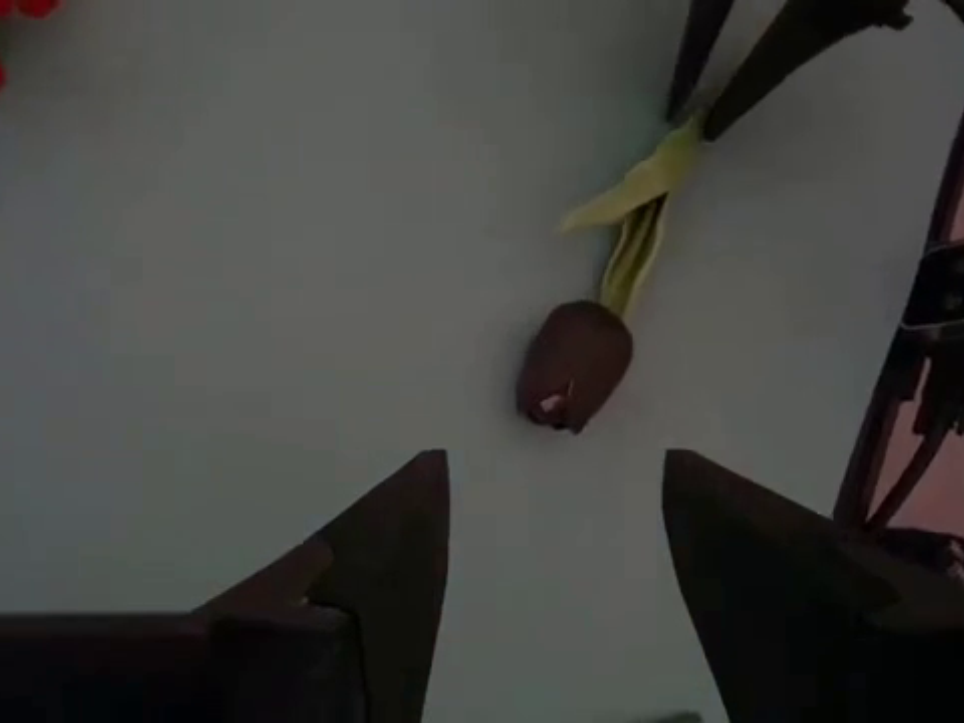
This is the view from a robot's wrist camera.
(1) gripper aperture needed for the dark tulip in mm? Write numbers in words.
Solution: Thirty-four millimetres
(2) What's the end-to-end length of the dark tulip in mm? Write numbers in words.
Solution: Forty-nine millimetres
